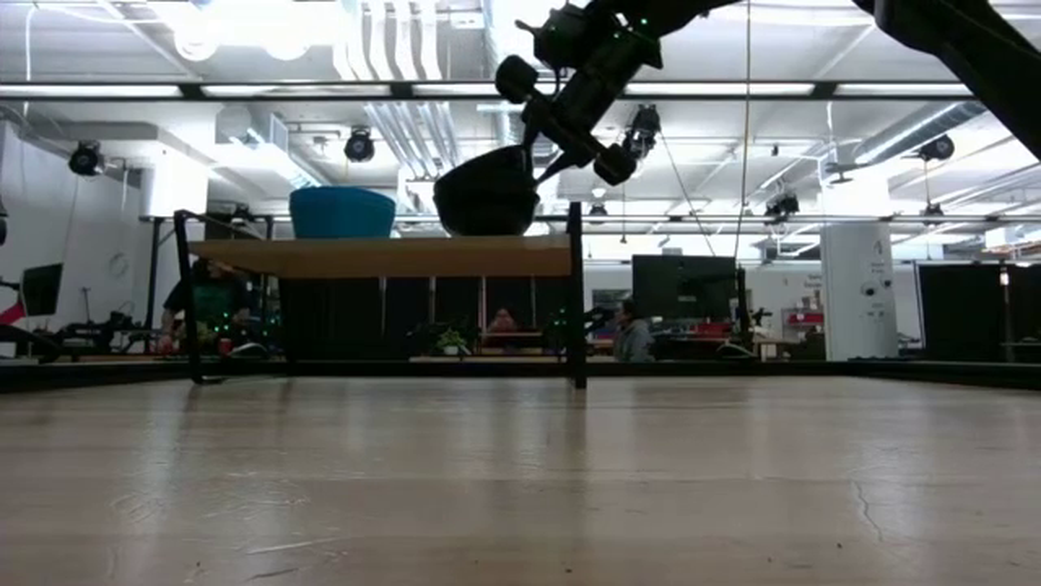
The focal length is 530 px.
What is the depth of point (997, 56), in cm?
42.0
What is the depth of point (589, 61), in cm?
59.9
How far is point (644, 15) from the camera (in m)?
0.583
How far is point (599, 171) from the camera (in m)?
0.647
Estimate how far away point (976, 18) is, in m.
0.429
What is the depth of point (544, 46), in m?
0.653
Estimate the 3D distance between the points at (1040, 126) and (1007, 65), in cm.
5.4
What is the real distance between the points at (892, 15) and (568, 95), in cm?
30.3
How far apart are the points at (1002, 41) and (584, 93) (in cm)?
35.4
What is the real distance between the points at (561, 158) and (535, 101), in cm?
6.9
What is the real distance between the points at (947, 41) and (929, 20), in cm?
2.3
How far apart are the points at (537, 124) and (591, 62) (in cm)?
9.5
